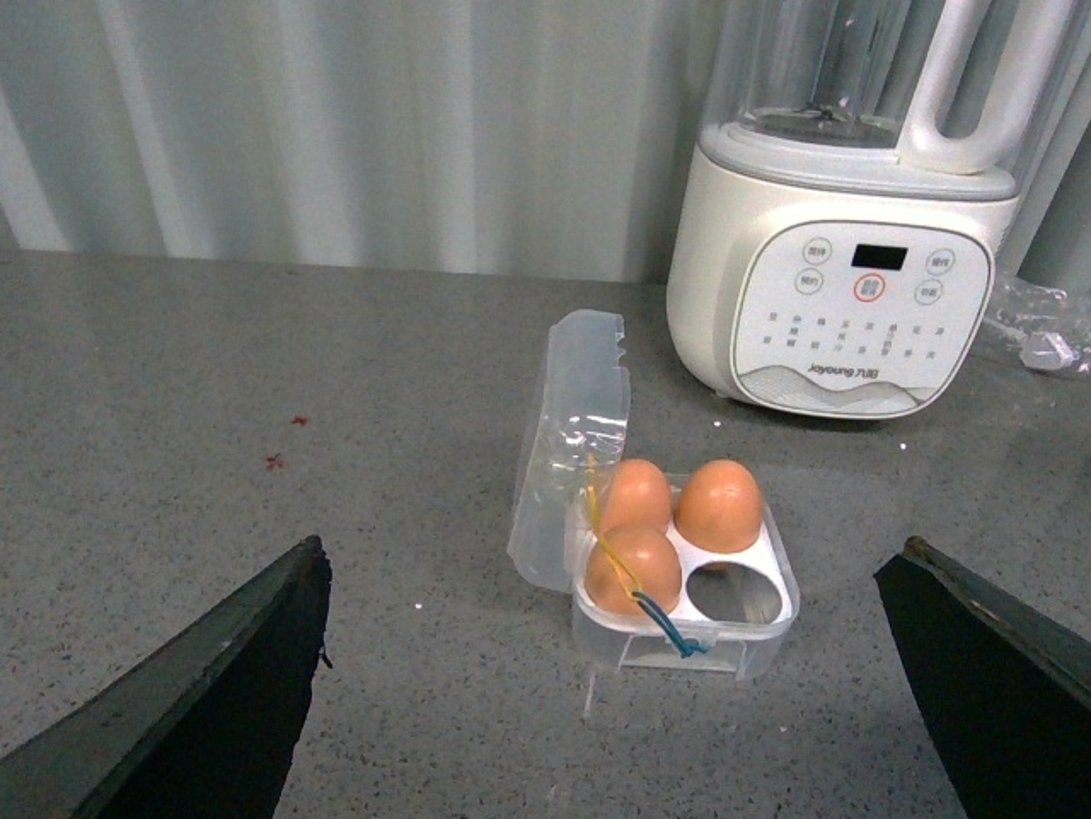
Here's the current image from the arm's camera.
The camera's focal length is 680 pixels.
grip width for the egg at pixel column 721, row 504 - 1.5 inches
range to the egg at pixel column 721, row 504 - 12.5 inches
